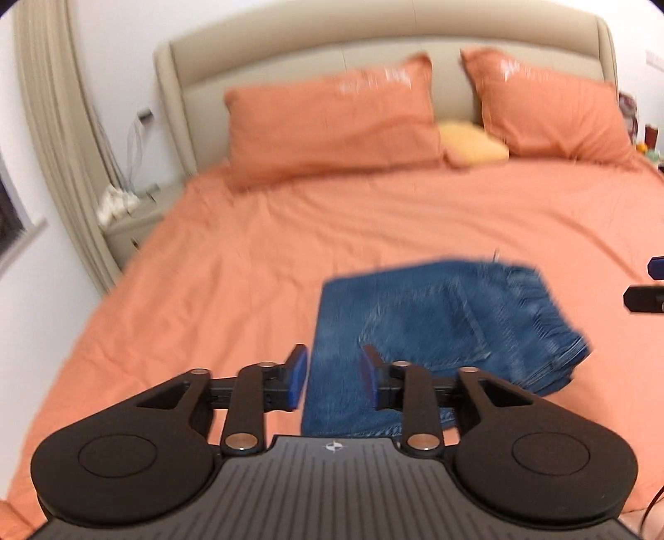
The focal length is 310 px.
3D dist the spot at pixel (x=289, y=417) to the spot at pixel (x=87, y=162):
153.5 cm.
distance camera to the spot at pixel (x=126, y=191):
131.3 cm.
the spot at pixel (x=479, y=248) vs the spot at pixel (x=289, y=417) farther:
The spot at pixel (x=479, y=248).
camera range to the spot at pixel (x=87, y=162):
105.9 cm.
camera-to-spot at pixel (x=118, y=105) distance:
105.7 cm.
